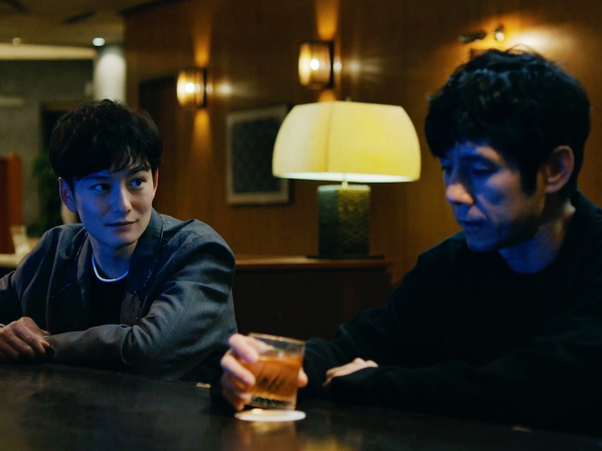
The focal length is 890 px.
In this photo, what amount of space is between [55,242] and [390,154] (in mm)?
2054

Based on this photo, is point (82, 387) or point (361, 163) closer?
point (82, 387)

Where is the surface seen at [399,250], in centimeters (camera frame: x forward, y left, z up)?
(525, -58, -15)

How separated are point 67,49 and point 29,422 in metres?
11.0

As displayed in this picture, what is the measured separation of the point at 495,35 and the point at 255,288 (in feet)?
6.05

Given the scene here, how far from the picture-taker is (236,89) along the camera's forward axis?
6.63 m

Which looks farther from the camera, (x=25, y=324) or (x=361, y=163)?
(x=361, y=163)

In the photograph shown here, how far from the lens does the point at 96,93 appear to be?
1037cm

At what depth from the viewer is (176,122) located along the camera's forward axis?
297 inches

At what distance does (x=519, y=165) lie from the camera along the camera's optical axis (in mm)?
1354

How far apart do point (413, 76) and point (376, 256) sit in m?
1.37

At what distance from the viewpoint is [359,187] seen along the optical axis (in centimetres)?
418

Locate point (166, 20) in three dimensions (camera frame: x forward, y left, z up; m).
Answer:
(7.67, 1.17, 1.78)

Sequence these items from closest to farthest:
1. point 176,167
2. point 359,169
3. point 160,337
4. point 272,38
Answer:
point 160,337, point 359,169, point 272,38, point 176,167

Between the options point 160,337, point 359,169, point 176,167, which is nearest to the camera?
point 160,337

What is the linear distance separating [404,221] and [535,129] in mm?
3883

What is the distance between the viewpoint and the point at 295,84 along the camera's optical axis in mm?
6047

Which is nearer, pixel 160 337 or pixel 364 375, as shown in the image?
pixel 364 375

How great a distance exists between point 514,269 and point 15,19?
8274 millimetres

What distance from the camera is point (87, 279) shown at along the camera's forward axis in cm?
196

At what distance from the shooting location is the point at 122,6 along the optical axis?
26.5 ft

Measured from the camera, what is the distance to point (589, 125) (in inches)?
55.8

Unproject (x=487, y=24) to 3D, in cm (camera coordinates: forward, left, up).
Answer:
(472, -99, 106)
